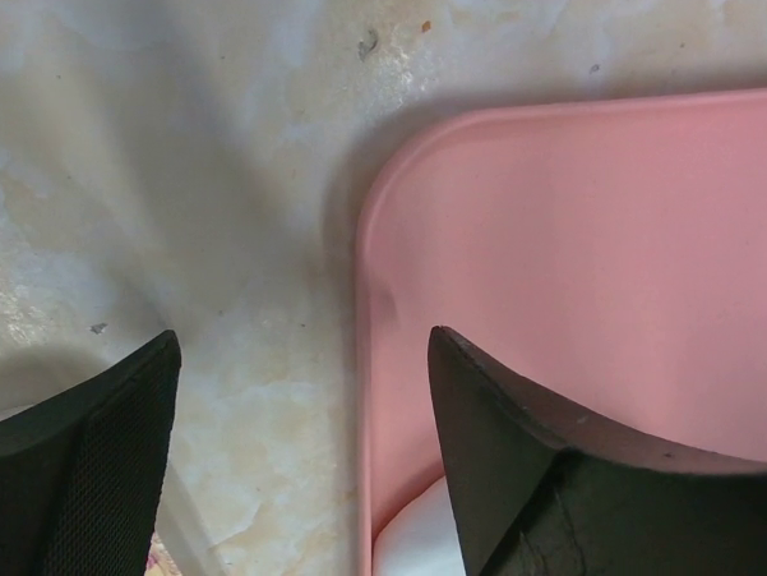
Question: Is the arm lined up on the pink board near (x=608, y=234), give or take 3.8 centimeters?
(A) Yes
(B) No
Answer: B

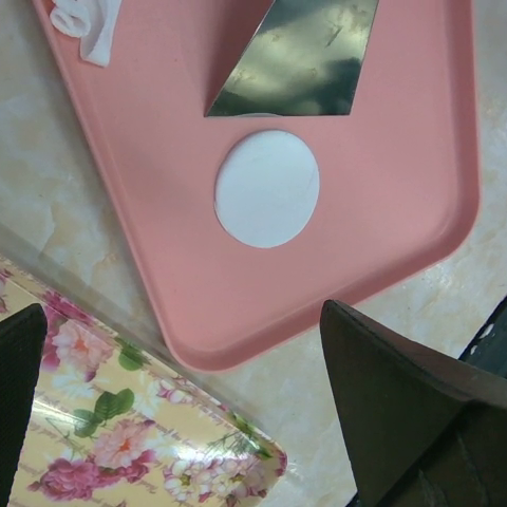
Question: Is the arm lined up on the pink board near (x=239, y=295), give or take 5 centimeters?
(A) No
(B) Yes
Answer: A

